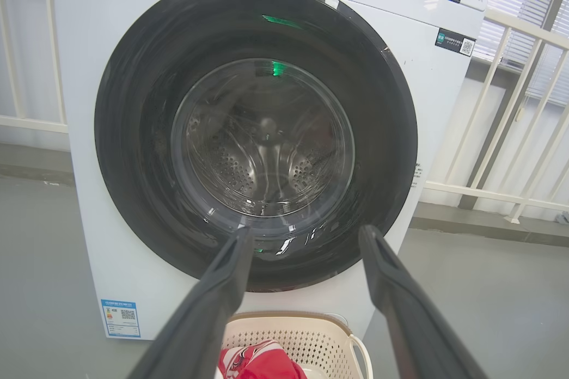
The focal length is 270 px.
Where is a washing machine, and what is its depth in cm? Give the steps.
Position in the image: (258, 108)
Opposite edges: (74, 169), (428, 169)
Span in the image = 428 - 74 = 354 px
Actual span ≈ 61.4 cm
Depth = focal length · actual span / span in the image = 270 · 61.4 / 354 = 46.8 cm
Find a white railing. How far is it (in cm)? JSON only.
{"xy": [524, 197], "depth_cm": 170.6}
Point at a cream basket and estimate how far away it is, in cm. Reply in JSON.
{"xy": [316, 339], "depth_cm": 62.2}
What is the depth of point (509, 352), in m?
0.808
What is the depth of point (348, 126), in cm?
44.0
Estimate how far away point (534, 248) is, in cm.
161.7
